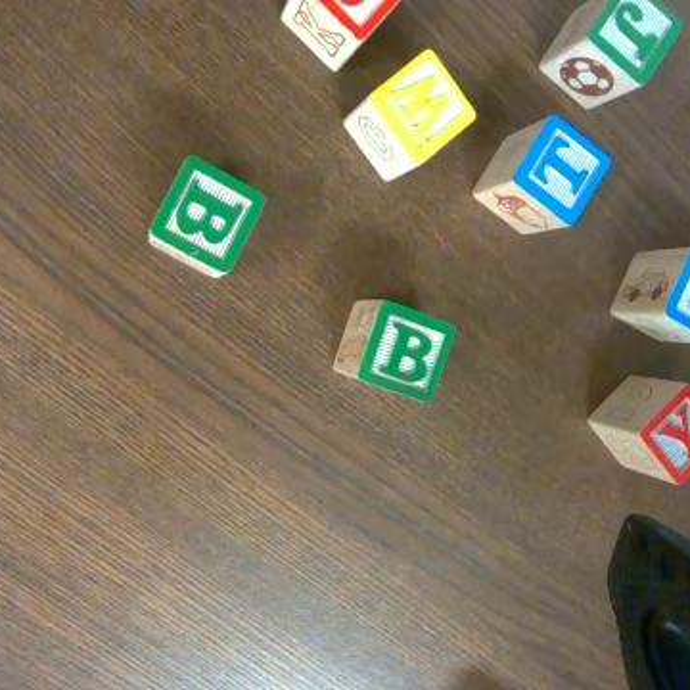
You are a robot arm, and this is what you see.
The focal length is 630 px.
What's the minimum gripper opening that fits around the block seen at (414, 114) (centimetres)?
2.8 centimetres
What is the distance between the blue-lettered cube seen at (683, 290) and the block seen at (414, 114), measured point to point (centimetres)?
12.6 centimetres
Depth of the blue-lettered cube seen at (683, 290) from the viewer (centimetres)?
23.8 centimetres
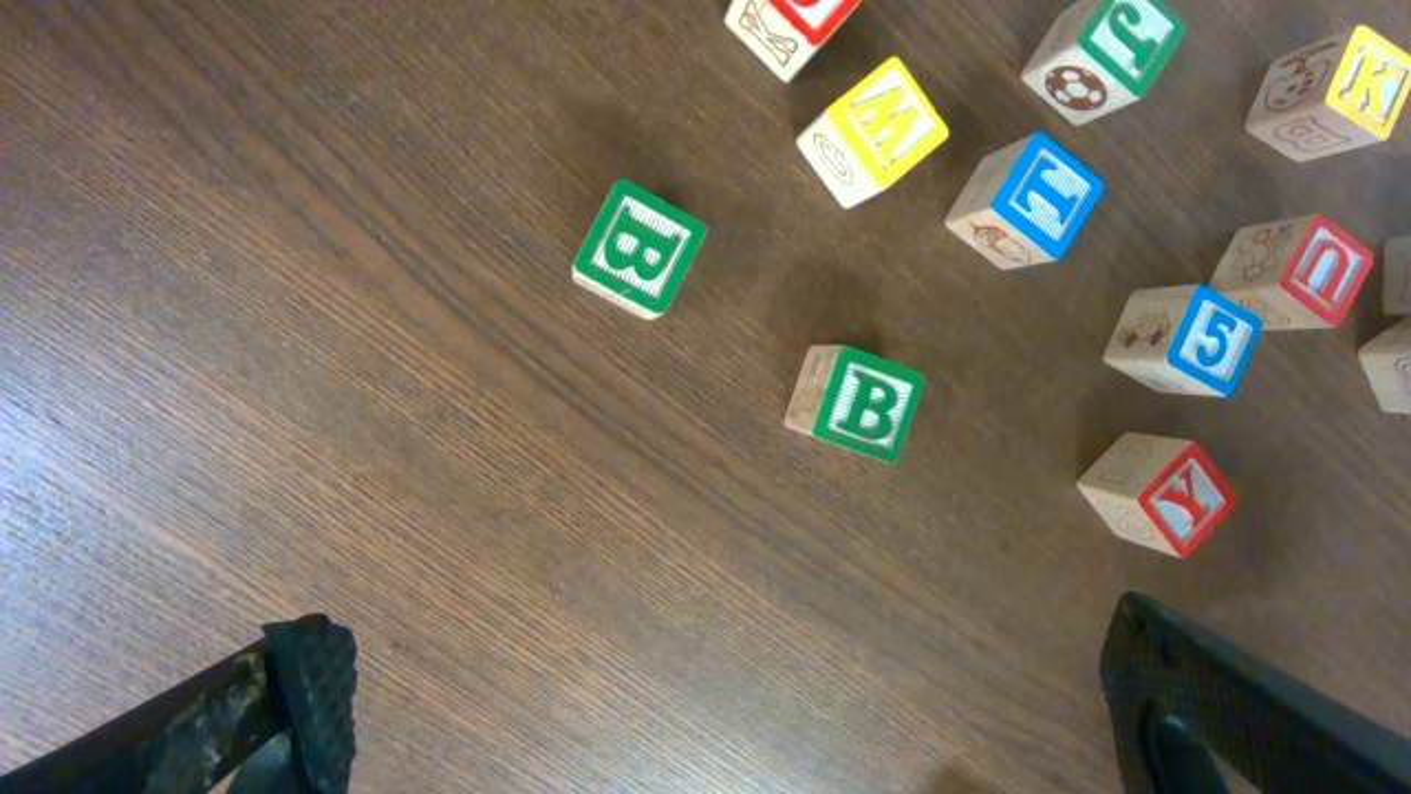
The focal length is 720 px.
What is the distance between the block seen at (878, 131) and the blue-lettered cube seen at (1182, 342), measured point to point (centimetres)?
12.6 centimetres
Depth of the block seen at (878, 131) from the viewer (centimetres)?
21.6 centimetres
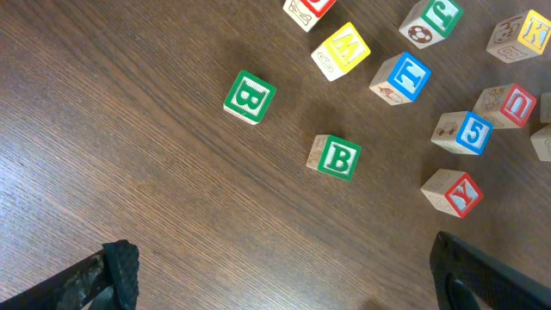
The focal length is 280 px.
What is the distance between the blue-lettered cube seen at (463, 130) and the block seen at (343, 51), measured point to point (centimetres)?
12.6 centimetres
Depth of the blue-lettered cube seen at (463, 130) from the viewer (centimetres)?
23.9 centimetres
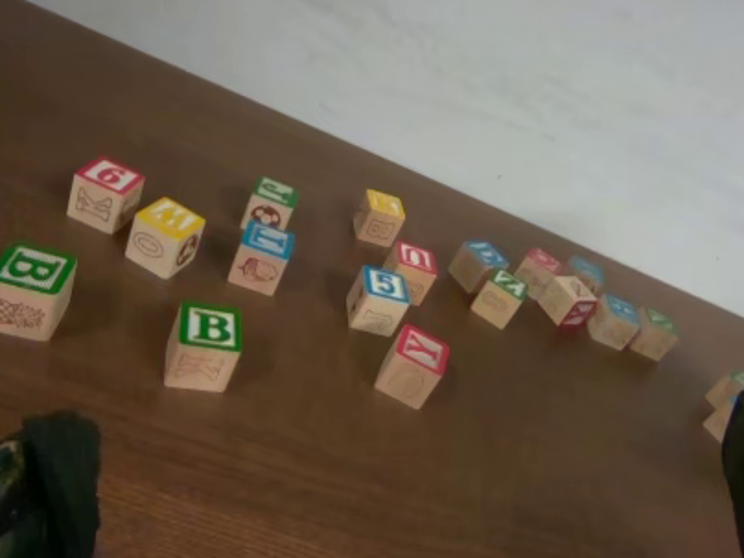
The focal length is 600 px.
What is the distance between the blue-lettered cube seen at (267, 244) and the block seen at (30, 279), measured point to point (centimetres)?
13.1 centimetres
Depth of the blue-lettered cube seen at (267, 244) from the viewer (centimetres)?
36.3 centimetres
